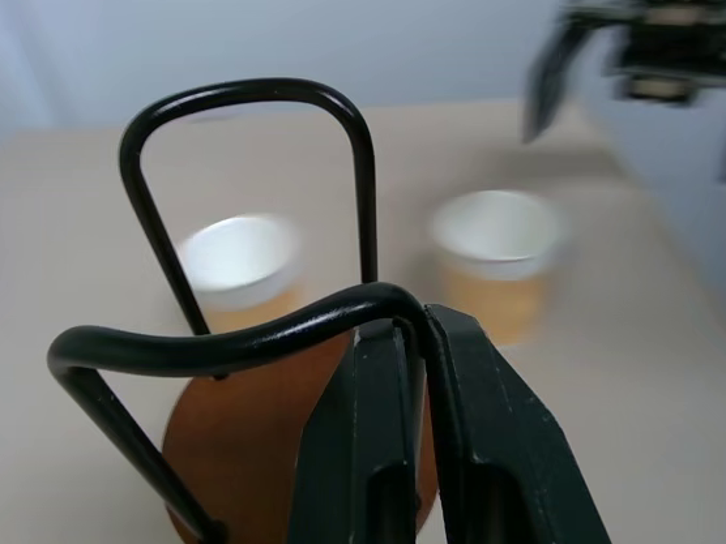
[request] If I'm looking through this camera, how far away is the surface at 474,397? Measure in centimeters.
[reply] 6.8 cm
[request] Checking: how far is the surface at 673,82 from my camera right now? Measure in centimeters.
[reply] 23.7 cm
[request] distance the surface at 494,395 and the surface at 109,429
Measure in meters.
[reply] 0.077 m
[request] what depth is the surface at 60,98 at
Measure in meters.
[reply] 0.789 m
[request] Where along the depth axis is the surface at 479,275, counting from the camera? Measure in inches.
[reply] 11.5 in
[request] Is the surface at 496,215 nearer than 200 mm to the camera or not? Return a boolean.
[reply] false
